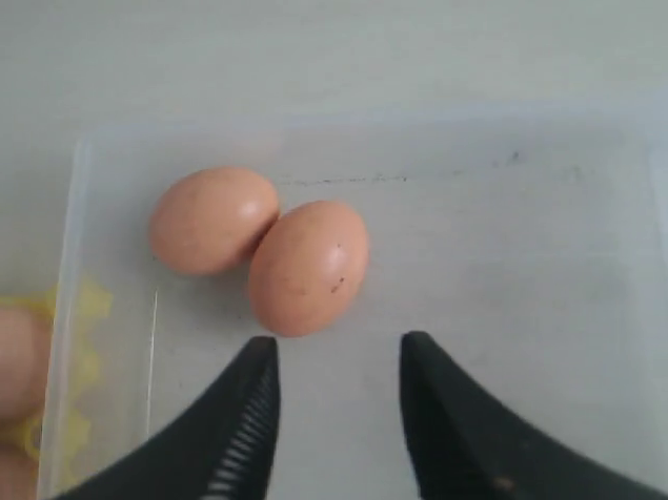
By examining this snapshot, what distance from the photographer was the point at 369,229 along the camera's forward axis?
0.24 meters

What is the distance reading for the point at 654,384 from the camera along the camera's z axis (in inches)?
8.33

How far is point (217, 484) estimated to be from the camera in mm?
68

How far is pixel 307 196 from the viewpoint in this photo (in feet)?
0.82

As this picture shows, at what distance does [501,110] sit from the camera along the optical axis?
0.814 feet

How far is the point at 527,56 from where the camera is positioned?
25.4 cm

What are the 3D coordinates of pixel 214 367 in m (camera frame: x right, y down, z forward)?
(-0.055, 0.054, 0.240)

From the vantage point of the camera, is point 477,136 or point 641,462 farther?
point 477,136

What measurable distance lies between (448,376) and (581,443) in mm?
149

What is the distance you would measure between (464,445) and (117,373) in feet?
0.65

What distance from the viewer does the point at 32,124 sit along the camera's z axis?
10.96 inches

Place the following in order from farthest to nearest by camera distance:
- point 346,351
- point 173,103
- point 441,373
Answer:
point 173,103 > point 346,351 > point 441,373

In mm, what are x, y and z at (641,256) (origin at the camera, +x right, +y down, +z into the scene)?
(131, 3, 224)

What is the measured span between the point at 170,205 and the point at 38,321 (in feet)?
0.21

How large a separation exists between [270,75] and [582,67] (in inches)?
6.05

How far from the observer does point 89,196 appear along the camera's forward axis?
0.858 feet

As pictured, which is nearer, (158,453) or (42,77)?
(158,453)

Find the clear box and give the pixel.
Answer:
[523, 237]
